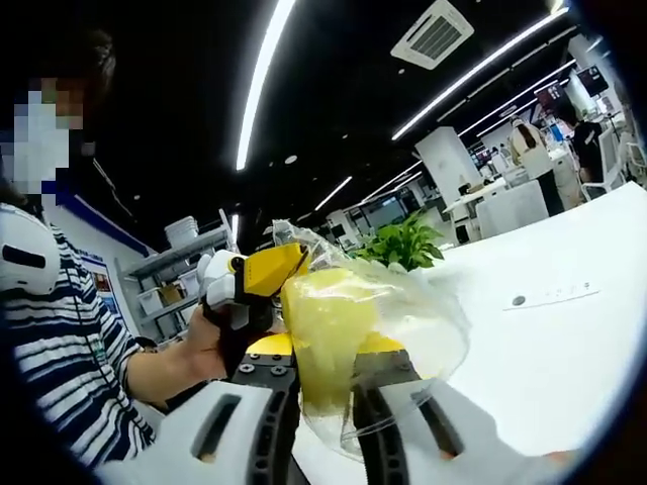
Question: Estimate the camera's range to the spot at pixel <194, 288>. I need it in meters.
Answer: 1.85 m

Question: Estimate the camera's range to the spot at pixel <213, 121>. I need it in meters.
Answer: 1.85 m

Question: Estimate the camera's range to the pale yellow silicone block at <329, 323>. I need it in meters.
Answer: 0.09 m

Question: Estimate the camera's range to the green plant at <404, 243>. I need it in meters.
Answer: 0.72 m

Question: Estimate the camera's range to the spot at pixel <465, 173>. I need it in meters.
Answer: 3.99 m

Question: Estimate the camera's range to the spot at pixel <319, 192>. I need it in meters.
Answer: 5.06 m

